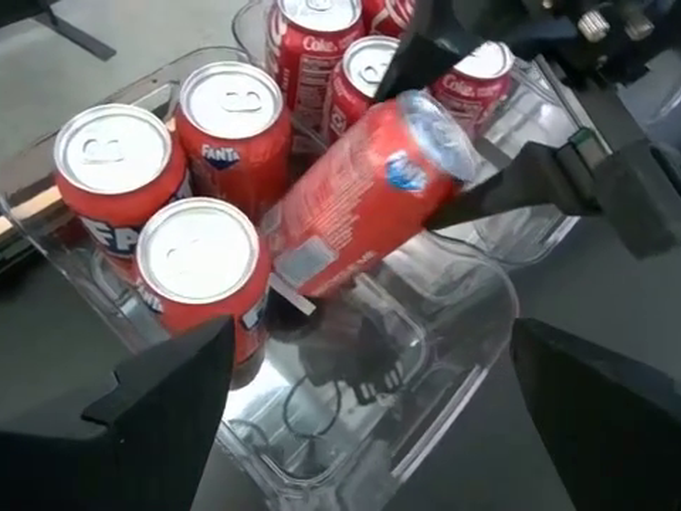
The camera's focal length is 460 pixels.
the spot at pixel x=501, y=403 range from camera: 33.9 centimeters
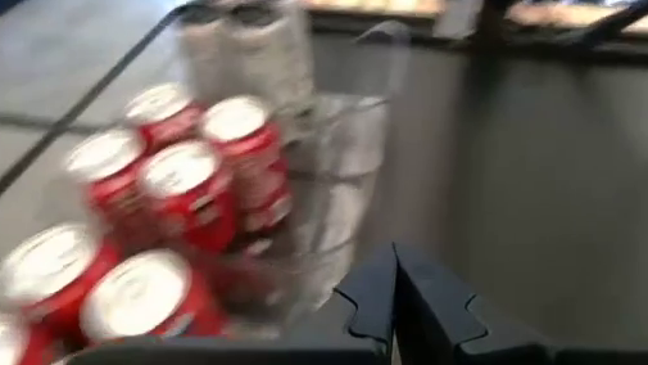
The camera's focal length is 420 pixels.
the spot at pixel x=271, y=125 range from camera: 36.5 centimeters
